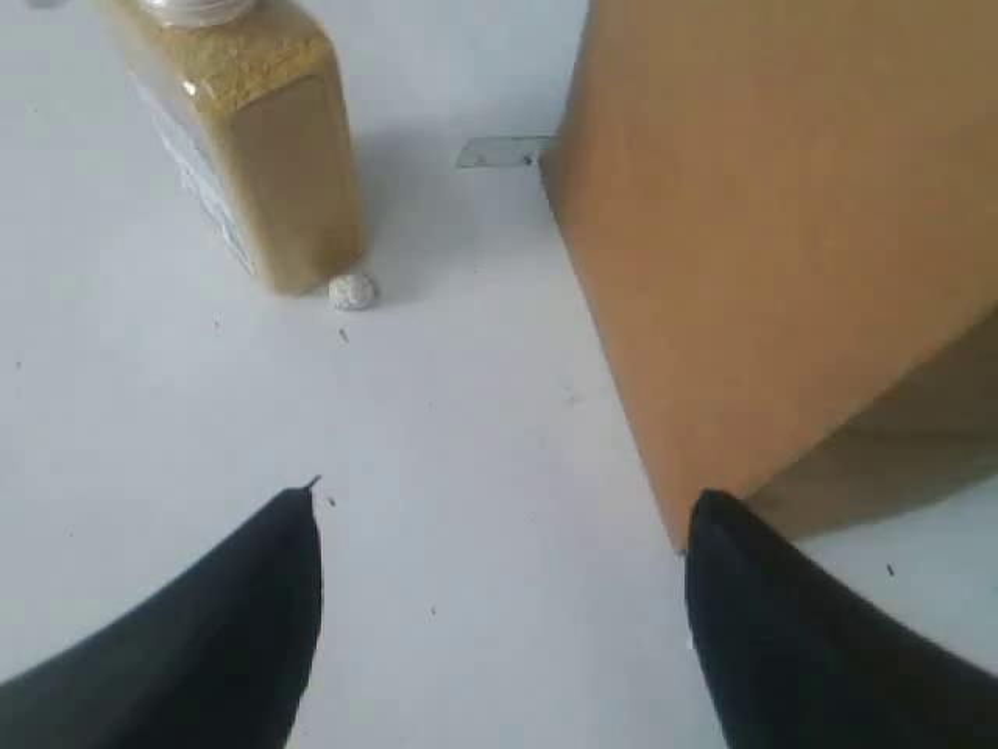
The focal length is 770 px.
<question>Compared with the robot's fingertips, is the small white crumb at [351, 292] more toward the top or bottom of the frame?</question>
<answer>top</answer>
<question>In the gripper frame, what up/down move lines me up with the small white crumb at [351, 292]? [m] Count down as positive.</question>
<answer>0.027</answer>
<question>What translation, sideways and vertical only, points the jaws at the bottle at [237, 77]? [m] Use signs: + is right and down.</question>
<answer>-0.083, -0.064</answer>
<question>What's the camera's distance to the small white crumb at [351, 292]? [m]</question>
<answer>0.338</answer>
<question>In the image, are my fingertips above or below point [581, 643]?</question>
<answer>above</answer>
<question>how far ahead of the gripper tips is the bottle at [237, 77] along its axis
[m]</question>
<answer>0.155</answer>
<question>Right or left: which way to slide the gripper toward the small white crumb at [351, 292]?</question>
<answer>left</answer>
